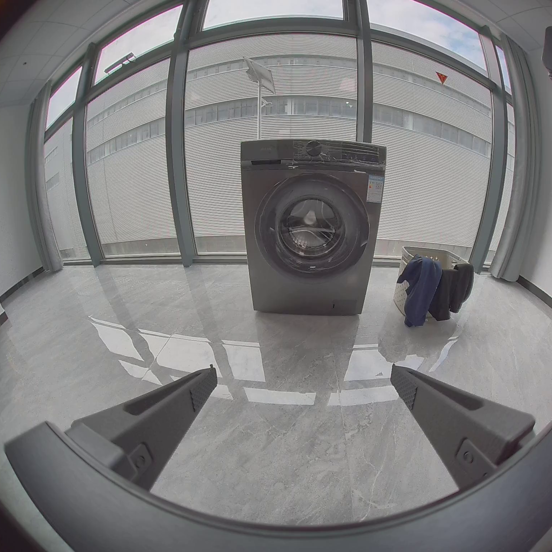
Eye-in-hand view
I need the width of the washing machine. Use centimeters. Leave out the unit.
57.6
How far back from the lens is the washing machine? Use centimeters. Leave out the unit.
70.2
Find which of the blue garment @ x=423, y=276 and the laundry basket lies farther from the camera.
laundry basket
